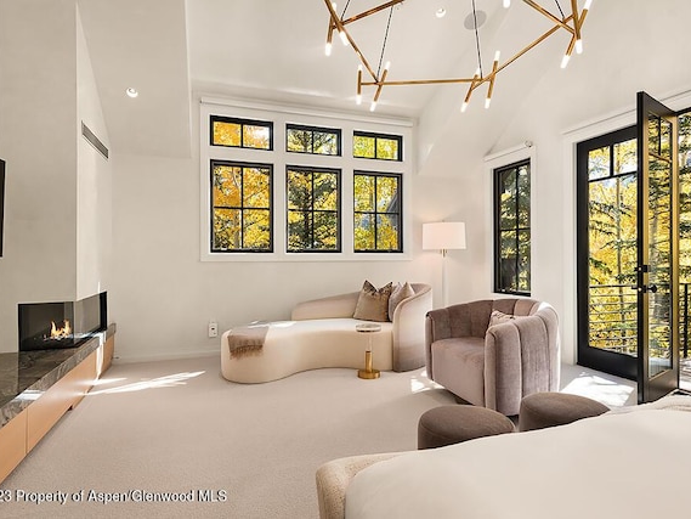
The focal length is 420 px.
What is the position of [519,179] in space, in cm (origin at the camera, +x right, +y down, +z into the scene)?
(214, -98, 507)

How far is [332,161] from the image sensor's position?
5.21 metres

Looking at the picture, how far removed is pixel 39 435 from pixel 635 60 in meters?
5.25

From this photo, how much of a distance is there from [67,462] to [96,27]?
3.05m

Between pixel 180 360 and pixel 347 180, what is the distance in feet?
9.37

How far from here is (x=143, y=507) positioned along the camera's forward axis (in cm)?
190

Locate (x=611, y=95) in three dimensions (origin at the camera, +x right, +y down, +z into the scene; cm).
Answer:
(246, -151, 379)

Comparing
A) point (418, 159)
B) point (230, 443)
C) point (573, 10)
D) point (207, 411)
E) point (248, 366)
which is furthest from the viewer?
point (418, 159)

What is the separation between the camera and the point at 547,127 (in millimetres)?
4522

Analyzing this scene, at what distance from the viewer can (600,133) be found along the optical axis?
3865 mm

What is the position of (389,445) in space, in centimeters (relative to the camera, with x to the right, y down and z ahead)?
(26, 110, 245)

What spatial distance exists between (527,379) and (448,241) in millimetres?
2564

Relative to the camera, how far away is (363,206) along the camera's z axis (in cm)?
543

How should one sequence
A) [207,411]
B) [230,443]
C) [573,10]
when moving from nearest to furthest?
[573,10], [230,443], [207,411]

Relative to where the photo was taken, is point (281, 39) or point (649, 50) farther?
point (281, 39)

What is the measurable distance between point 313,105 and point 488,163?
2.38m

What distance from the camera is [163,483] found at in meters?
2.08

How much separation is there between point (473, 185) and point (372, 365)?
3.04 meters

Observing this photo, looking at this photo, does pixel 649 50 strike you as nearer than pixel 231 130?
Yes

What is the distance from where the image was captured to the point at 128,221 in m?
4.49

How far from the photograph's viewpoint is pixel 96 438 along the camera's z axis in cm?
261

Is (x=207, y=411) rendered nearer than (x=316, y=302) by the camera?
Yes

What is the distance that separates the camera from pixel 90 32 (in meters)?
3.26
